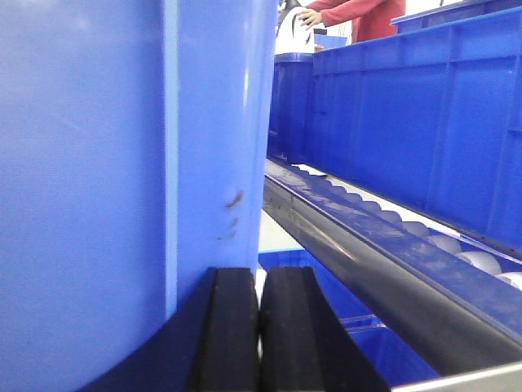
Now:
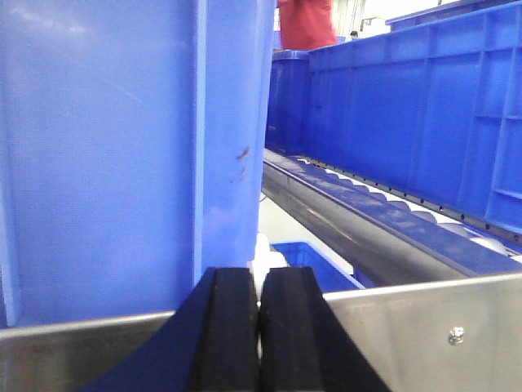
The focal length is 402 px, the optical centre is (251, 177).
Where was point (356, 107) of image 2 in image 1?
[366, 115]
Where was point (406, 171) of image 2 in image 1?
[424, 188]
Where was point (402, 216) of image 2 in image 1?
[429, 252]
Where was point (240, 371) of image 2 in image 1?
on the gripper
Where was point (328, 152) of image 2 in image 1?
[334, 162]
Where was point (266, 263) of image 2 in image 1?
hidden
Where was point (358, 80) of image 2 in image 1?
[368, 85]
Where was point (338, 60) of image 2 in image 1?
[345, 63]
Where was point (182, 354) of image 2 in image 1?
on the gripper
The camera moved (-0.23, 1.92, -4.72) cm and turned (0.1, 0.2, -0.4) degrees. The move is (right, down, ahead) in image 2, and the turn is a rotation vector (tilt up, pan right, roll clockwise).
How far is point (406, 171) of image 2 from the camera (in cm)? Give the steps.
In image 1: (424, 188)
Lens distortion: small
Without the rotation = (424, 188) rotated by (-0.1, -0.2, 0.4) degrees = (422, 190)
Parallax in y = 190 − 171 = 19 px
Pixels from centre = 190 − 177 = 13 px
Depth = (focal length × move down − pixels from centre × move ahead) ÷ parallax = (402 × 1.92 − 13 × (-4.72)) ÷ 19 = (771.84 − (-61.36)) ÷ 19 = 833.2 ÷ 19 = 43.9 cm
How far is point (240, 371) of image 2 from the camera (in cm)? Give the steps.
In image 1: it moves with the camera, so can't triangulate
Depth ≈ 7.0 cm
